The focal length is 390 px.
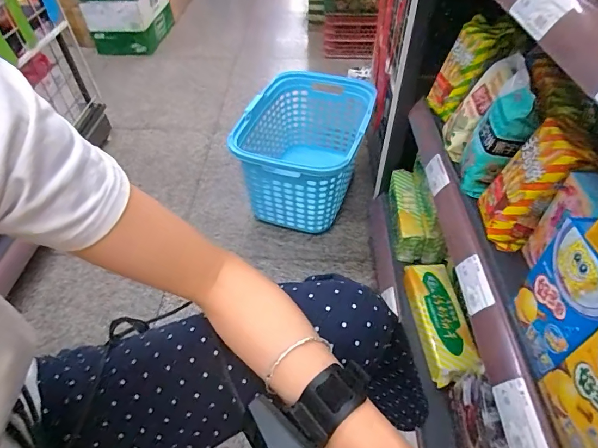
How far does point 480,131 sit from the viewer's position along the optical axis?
558mm

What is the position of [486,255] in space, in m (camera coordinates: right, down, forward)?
(0.250, 0.042, 0.519)

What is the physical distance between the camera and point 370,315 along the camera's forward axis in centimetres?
36.8

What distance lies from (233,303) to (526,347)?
0.315 m

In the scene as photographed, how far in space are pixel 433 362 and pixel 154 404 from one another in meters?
0.472

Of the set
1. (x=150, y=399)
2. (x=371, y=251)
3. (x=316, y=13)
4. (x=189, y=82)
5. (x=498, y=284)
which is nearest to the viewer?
(x=150, y=399)

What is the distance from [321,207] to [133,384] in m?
0.679

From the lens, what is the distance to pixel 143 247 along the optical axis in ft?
1.029

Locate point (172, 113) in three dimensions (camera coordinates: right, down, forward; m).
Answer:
(-0.506, -0.439, 1.554)

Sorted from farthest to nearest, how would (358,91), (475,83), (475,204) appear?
(358,91) → (475,83) → (475,204)

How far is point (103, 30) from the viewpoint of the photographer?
1856mm

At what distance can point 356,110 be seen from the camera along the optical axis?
1.179m

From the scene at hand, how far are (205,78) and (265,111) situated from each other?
92.3cm

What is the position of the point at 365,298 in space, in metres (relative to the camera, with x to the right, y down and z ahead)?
(0.064, 0.072, 0.376)

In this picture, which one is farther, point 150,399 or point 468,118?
point 468,118

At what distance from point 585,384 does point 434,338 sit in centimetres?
35.2

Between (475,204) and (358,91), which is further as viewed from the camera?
(358,91)

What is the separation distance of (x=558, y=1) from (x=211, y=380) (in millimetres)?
455

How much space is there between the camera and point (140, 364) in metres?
0.371

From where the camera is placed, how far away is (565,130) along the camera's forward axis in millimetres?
463

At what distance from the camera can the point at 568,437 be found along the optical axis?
13.62 inches

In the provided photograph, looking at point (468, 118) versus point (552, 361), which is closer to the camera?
point (552, 361)

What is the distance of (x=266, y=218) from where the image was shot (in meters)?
1.062
